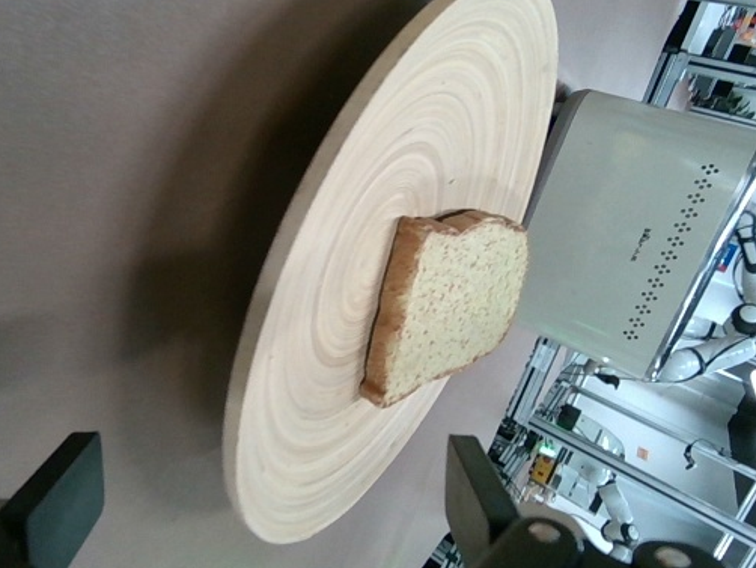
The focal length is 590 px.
> Along the gripper's pointing direction, how far is the fingertip plane from the toast near 449,300?
Roughly 7.6 inches.
> To grab the toast near 449,300, do I steer left or right?
Right.
